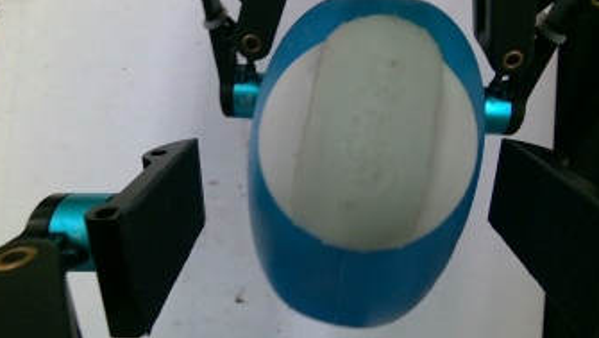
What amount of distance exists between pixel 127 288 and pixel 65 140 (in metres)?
0.336

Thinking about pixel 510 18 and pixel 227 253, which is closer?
pixel 510 18

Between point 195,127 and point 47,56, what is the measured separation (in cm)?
15.3

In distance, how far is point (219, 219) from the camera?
342 mm

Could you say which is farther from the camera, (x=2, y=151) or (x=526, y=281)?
(x=2, y=151)

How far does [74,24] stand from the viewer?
0.352 m

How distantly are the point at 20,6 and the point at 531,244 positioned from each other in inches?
17.37

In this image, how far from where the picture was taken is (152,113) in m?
0.347

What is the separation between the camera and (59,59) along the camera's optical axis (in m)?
0.353

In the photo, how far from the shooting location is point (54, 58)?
35.4cm

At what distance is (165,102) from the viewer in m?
0.346

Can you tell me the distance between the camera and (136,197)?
0.245 feet

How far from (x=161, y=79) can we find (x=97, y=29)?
7.6 cm

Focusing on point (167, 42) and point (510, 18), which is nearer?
point (510, 18)

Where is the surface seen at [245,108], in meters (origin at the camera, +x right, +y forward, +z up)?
(-0.017, 0.123, 0.019)

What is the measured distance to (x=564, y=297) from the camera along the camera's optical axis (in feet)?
0.254

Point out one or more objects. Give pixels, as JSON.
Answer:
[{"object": "cap", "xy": [367, 145]}]

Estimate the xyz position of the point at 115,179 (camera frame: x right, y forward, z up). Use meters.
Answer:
(-0.163, 0.350, -0.009)
